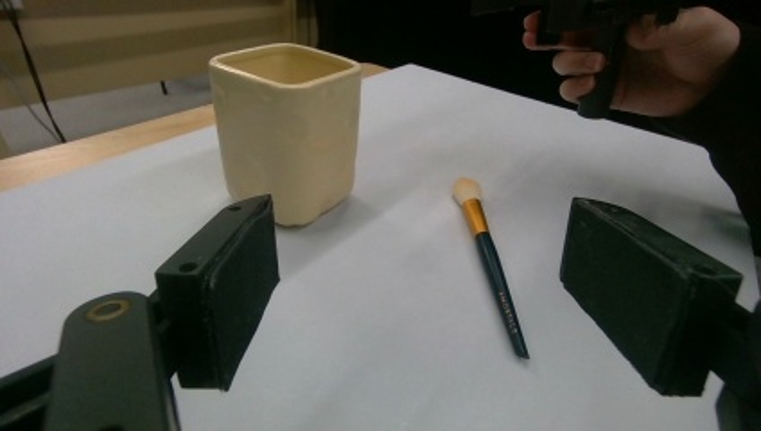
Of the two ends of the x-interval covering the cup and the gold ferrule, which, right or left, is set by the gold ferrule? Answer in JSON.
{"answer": "right"}

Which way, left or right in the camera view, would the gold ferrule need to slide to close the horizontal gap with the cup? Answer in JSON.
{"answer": "left"}

